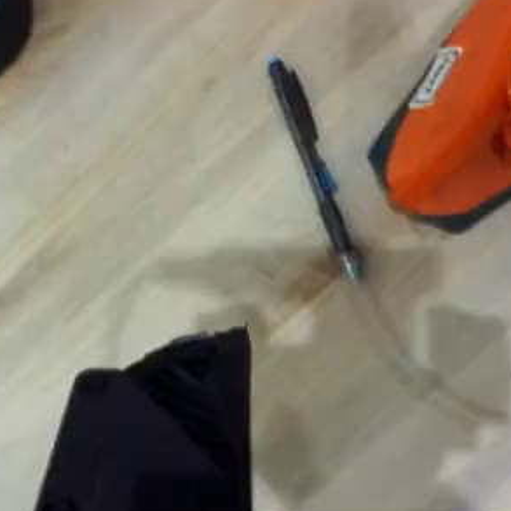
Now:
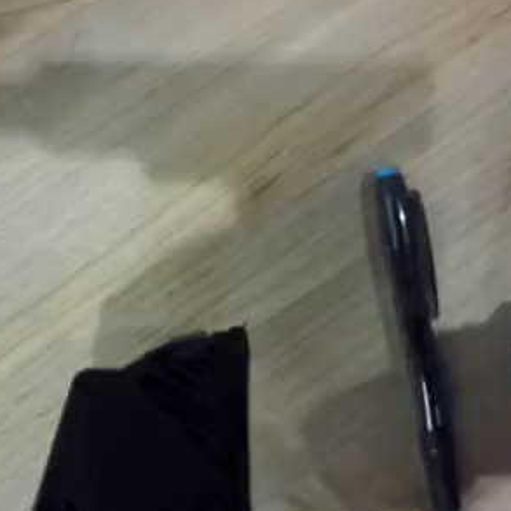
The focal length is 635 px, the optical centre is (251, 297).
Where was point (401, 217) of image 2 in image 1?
[285, 83]
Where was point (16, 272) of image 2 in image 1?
[84, 148]
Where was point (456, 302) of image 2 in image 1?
[328, 133]
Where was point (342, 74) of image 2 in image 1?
[244, 18]
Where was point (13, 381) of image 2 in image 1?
[87, 207]
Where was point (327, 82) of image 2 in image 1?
[236, 23]
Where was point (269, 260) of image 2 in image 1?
[218, 122]
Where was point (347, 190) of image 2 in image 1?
[256, 78]
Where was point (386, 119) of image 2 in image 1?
[271, 37]
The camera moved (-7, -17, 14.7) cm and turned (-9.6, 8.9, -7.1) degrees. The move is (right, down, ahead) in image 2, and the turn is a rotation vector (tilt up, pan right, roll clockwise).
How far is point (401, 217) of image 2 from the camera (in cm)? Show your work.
Same point in image 1: (285, 83)
Lens distortion: small
With the camera's turn undone = (285, 83) rotated by (9.6, -8.9, 7.1) degrees = (220, -44)
Disparity in y = -44 - 217 = -261 px
Pixels from centre = -44 - 297 = -341 px
Depth = (focal length * move down - pixels from centre * move ahead) / disparity = (635 * (-17) - (-341) * 14.7) / (-261) = (-10795 - (-5012.7)) / (-261) = -5782.3 / (-261) = 22.2 cm
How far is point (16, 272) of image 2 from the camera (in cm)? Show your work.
Same point in image 1: (84, 148)
Lens distortion: small
With the camera's turn undone = (84, 148) rotated by (9.6, -8.9, 7.1) degrees = (-11, -11)
Disparity in y = -11 - 272 = -283 px
Pixels from centre = -11 - 297 = -308 px
Depth = (focal length * move down - pixels from centre * move ahead) / disparity = (635 * (-17) - (-308) * 14.7) / (-283) = (-10795 - (-4527.6)) / (-283) = -6267.4 / (-283) = 22.1 cm
